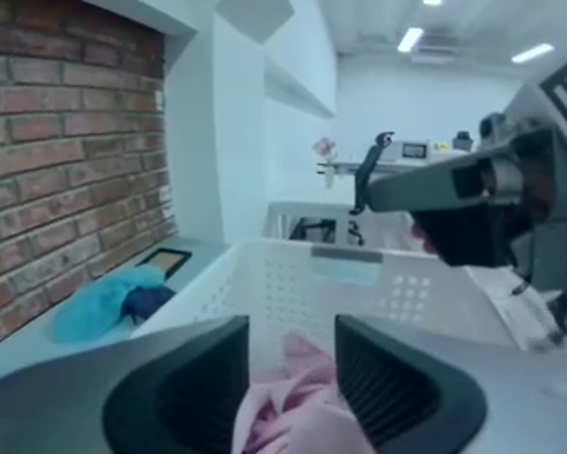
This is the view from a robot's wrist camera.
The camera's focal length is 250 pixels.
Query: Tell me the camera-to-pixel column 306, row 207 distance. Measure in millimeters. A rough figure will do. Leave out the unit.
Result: 1204
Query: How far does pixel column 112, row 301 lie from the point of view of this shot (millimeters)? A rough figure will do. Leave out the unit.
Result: 435
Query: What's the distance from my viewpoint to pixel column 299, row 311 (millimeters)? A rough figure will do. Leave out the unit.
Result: 311
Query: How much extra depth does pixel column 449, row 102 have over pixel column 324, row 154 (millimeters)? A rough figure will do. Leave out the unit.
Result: 2664
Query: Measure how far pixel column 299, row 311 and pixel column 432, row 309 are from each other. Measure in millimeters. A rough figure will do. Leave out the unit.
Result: 156
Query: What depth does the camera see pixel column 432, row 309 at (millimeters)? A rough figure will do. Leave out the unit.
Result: 253
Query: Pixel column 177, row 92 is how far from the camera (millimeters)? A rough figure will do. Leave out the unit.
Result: 702
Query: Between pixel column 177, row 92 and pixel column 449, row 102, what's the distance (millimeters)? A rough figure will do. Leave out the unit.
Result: 5372
